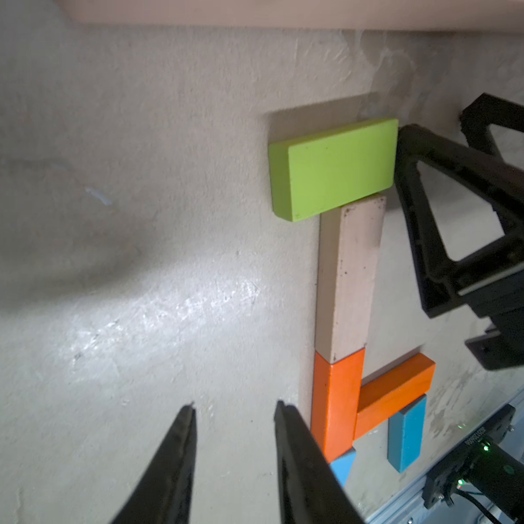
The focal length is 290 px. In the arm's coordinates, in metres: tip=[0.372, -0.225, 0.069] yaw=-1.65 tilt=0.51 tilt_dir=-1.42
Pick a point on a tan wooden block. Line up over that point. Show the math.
Tan wooden block: at (349, 224)
Spot straight below the gripper: (196, 344)
Offset right in the image ≈ 0.072 m
Offset up in the image ≈ 0.046 m
Image right, in the arm's axes = (cos(yaw), sin(yaw)) = (cos(-1.65), sin(-1.65)) = (-0.079, -0.997)
Image up, in the arm's axes = (-sin(yaw), cos(yaw)) = (0.997, -0.079)
Move = offset right × image right + offset up × image up = 0.072 × (-0.079, -0.997) + 0.046 × (0.997, -0.079) = (0.040, -0.075) m
Goal = tip + move = (0.372, -0.225) + (0.040, -0.075) = (0.412, -0.300) m
Distance to move = √(0.040² + (-0.075)²) = 0.085 m
Lined up to begin with (within 0.02 m)? 0.085 ≥ 0.02, so no
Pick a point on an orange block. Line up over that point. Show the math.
Orange block: at (401, 384)
Spot straight below the gripper: (196, 344)
Offset right in the image ≈ 0.158 m
Offset up in the image ≈ -0.086 m
Image right, in the arm's axes = (cos(yaw), sin(yaw)) = (cos(-1.65), sin(-1.65)) = (-0.079, -0.997)
Image up, in the arm's axes = (-sin(yaw), cos(yaw)) = (0.997, -0.079)
Move = offset right × image right + offset up × image up = 0.158 × (-0.079, -0.997) + (-0.086) × (0.997, -0.079) = (-0.098, -0.151) m
Goal = tip + move = (0.372, -0.225) + (-0.098, -0.151) = (0.274, -0.376) m
Distance to move = √((-0.098)² + (-0.151)²) = 0.180 m
Lined up to begin with (within 0.02 m)? 0.180 ≥ 0.02, so no
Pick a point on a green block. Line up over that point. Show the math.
Green block: at (329, 168)
Spot straight below the gripper: (196, 344)
Offset right in the image ≈ 0.056 m
Offset up in the image ≈ 0.071 m
Image right, in the arm's axes = (cos(yaw), sin(yaw)) = (cos(-1.65), sin(-1.65)) = (-0.079, -0.997)
Image up, in the arm's axes = (-sin(yaw), cos(yaw)) = (0.997, -0.079)
Move = offset right × image right + offset up × image up = 0.056 × (-0.079, -0.997) + 0.071 × (0.997, -0.079) = (0.066, -0.061) m
Goal = tip + move = (0.372, -0.225) + (0.066, -0.061) = (0.438, -0.286) m
Distance to move = √(0.066² + (-0.061)²) = 0.090 m
Lined up to begin with (within 0.02 m)? 0.090 ≥ 0.02, so no
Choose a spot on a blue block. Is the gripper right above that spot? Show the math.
Blue block: at (408, 421)
Spot straight below the gripper: (196, 344)
Offset right in the image ≈ 0.179 m
Offset up in the image ≈ -0.132 m
Image right, in the arm's axes = (cos(yaw), sin(yaw)) = (cos(-1.65), sin(-1.65)) = (-0.079, -0.997)
Image up, in the arm's axes = (-sin(yaw), cos(yaw)) = (0.997, -0.079)
Move = offset right × image right + offset up × image up = 0.179 × (-0.079, -0.997) + (-0.132) × (0.997, -0.079) = (-0.146, -0.168) m
Goal = tip + move = (0.372, -0.225) + (-0.146, -0.168) = (0.226, -0.393) m
Distance to move = √((-0.146)² + (-0.168)²) = 0.223 m
Lined up (within 0.02 m)? 0.223 ≥ 0.02, so no
